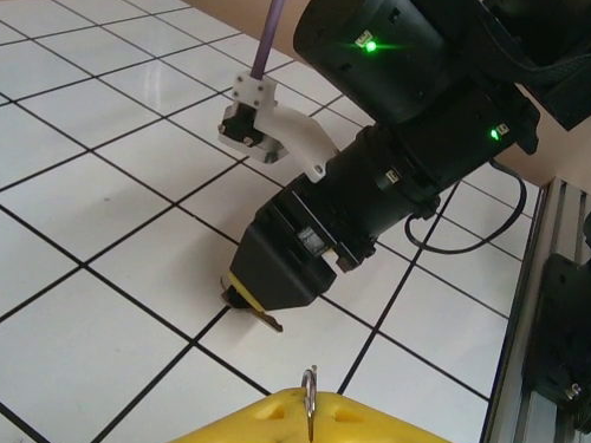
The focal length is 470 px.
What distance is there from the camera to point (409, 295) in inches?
15.82

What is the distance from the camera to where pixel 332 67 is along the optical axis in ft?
0.676

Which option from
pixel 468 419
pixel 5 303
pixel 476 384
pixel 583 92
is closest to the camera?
pixel 583 92

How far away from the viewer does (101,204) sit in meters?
0.384

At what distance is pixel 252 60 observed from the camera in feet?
2.218

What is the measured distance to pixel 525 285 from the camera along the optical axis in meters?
0.460

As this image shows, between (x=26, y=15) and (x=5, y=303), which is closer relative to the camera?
(x=5, y=303)

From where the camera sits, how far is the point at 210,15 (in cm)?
76.1

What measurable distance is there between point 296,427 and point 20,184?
38.0 centimetres

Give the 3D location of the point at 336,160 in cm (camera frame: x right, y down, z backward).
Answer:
(2.4, -3.5, -27.2)

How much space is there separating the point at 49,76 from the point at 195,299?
330mm

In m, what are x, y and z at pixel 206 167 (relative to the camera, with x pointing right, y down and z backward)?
(-0.087, -0.053, -0.460)

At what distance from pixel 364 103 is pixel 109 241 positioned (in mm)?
232

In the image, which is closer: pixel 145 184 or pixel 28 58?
pixel 145 184

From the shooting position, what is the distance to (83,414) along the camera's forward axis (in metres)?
0.258

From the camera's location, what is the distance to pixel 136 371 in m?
0.285

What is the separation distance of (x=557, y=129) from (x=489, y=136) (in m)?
0.506
